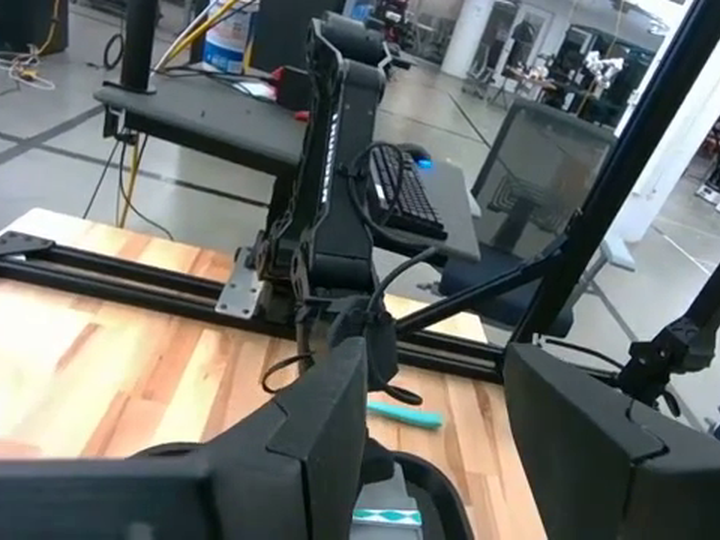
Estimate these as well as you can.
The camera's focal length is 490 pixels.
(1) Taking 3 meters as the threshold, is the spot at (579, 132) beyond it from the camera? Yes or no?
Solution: No
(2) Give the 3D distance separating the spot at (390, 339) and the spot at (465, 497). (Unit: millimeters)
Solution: 266 millimeters
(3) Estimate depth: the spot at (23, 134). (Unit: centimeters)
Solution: 278.0 centimeters
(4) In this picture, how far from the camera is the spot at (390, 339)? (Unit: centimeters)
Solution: 40.1 centimeters
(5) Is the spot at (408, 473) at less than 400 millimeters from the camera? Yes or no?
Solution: No
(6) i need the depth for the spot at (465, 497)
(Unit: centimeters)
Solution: 54.5 centimeters
